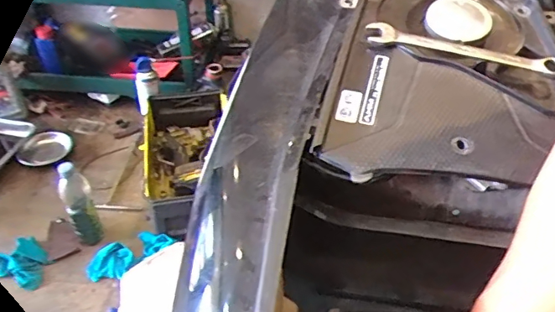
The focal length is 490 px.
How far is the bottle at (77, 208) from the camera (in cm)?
120.3
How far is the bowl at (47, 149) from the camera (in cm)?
158.8
